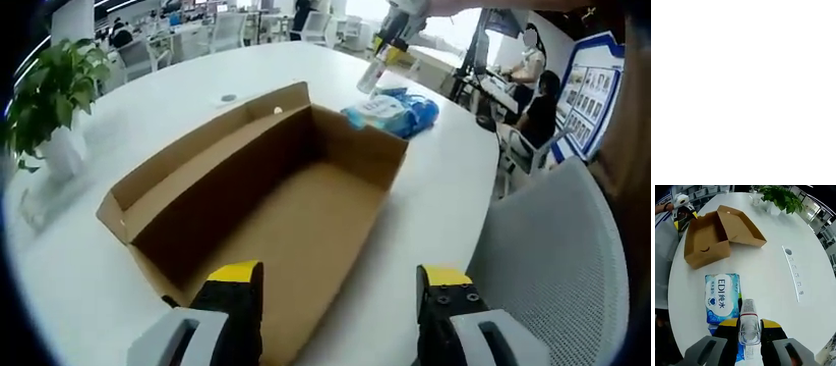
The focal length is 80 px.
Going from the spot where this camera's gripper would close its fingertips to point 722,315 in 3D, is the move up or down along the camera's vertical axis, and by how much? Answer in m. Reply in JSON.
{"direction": "down", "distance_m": 0.030}

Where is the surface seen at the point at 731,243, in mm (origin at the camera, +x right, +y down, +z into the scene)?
(-64, -139, 328)

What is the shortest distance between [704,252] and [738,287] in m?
0.161

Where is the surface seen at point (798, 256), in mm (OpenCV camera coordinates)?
(280, -109, 354)

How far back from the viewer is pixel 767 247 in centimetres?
34.2

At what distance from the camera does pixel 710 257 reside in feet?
0.829

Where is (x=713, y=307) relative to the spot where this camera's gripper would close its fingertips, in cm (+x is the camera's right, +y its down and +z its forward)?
(-9.6, 0.9, 5.1)

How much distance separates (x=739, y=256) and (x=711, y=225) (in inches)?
11.20

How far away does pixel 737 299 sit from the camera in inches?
8.81

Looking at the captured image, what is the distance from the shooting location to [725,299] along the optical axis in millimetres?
184

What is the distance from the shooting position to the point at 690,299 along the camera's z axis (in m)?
0.231

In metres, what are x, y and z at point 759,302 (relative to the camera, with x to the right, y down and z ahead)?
(0.047, 0.089, 0.255)

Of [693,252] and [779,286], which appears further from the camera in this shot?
[779,286]

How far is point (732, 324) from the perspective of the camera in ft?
0.272

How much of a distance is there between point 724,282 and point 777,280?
0.198 meters

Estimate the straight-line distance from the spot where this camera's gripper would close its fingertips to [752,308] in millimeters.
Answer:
14

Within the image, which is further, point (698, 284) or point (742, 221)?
point (742, 221)

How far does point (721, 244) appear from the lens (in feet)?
0.727

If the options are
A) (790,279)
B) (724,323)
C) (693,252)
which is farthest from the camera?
(790,279)

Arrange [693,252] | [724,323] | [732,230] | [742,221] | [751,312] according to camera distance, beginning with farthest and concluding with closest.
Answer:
[742,221]
[732,230]
[693,252]
[751,312]
[724,323]

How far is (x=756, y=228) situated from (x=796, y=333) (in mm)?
502

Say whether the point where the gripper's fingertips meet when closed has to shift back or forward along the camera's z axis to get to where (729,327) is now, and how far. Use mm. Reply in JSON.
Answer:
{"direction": "back", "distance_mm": 47}

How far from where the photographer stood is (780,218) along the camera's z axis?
1.624 ft

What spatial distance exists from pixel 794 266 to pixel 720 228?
1.312ft

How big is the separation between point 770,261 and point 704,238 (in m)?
0.330

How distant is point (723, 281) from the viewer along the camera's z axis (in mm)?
204

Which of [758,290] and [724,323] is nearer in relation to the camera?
[724,323]
